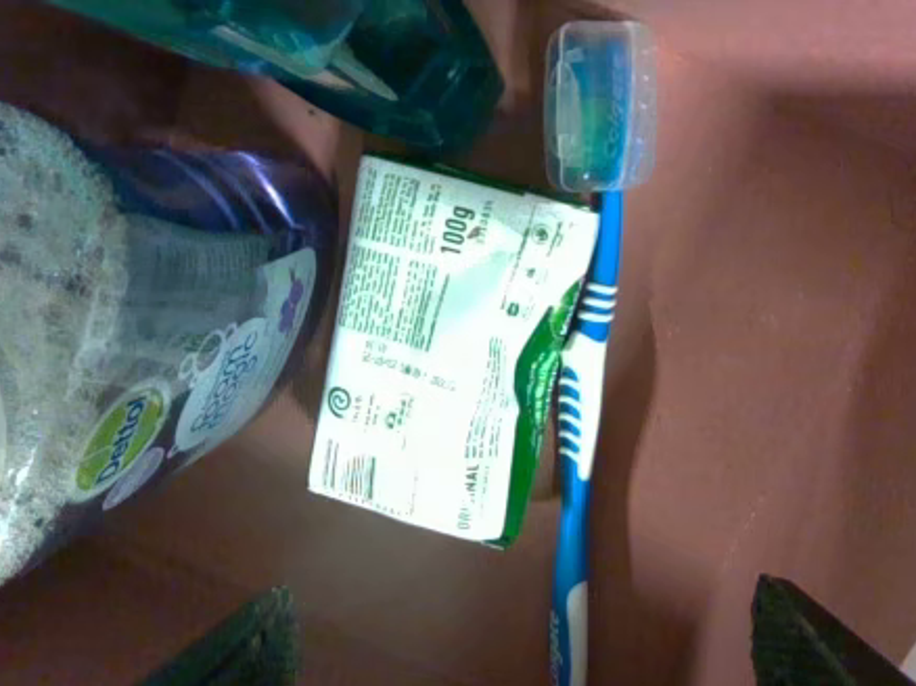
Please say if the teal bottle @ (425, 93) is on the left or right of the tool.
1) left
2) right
1
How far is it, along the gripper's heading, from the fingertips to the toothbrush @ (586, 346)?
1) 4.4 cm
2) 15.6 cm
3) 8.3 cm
3
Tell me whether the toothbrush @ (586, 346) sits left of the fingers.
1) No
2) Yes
1
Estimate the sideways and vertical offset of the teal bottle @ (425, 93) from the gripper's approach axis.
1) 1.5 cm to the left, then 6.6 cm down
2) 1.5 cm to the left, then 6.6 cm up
2
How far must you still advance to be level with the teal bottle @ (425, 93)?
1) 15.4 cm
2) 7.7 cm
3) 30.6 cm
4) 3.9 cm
2
